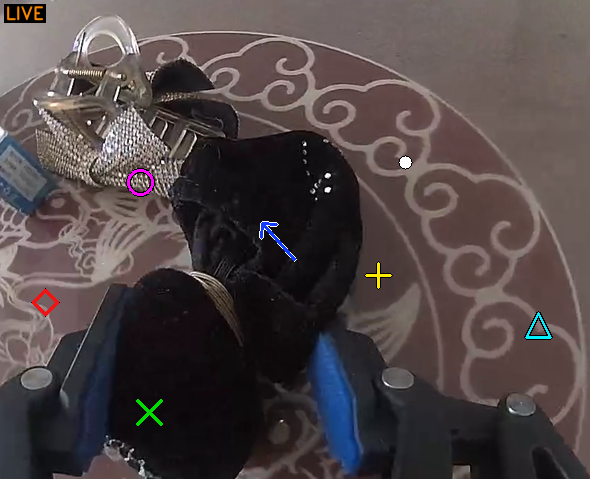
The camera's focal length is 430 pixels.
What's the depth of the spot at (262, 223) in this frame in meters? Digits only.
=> 0.120
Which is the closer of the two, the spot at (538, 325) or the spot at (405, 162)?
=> spot at (538, 325)
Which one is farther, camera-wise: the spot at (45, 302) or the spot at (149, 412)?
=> spot at (45, 302)
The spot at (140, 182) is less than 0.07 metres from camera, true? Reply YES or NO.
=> NO
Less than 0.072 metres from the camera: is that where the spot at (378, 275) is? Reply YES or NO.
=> NO
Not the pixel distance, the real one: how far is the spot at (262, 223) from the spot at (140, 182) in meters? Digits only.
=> 0.060
